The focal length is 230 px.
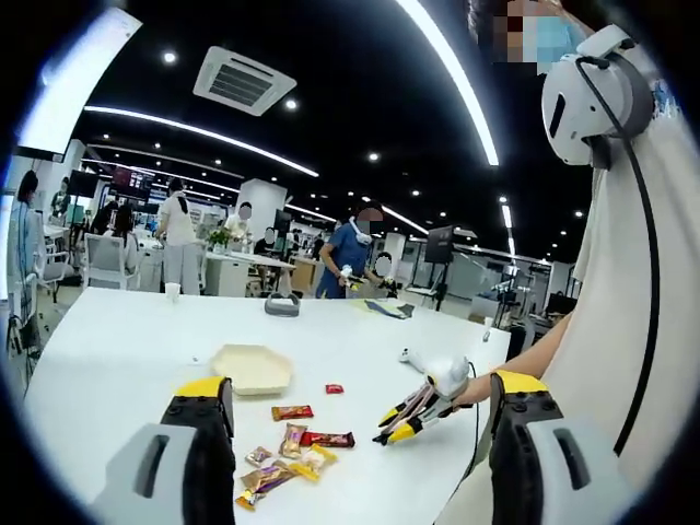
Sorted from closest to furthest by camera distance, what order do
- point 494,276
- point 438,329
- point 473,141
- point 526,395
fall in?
point 526,395, point 438,329, point 473,141, point 494,276

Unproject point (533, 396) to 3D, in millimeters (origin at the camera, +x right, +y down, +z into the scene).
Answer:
(77, 55, 67)

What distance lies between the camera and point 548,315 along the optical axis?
2429 millimetres

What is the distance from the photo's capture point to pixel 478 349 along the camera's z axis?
40.40 inches

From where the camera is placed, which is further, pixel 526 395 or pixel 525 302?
pixel 525 302

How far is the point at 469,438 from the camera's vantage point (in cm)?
36.4

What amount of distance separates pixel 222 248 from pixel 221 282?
1.934 ft

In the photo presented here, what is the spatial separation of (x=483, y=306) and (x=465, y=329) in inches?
149.72

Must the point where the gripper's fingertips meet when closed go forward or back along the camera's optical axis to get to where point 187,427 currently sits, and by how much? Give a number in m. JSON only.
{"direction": "back", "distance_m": 0.079}

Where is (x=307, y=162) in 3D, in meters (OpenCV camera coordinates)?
(-0.957, -2.105, 4.113)

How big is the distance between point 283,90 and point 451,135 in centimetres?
201.3

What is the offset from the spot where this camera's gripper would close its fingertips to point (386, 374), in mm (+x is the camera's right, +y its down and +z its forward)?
(94, 271, 534)

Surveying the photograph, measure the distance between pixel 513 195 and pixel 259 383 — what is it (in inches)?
173.03

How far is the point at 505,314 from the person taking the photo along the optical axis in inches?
173.91

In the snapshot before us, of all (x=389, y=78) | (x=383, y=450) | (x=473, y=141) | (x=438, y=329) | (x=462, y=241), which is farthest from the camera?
(x=462, y=241)

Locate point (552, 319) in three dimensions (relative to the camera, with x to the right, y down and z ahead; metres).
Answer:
(2.655, 0.674, 2.240)

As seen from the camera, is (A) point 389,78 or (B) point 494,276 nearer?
(A) point 389,78

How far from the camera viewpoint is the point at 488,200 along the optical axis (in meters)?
3.889

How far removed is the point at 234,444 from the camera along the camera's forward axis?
0.840 feet

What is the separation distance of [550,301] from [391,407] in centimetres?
346.3

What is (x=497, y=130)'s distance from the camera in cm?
187.3

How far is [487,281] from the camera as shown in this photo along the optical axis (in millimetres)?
5076

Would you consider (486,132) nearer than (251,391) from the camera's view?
No

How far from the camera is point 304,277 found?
15.640ft

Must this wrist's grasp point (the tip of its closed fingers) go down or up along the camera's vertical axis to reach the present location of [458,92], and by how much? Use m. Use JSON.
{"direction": "up", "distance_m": 1.503}

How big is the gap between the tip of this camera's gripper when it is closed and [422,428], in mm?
338

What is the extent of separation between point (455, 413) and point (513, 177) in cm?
358.6
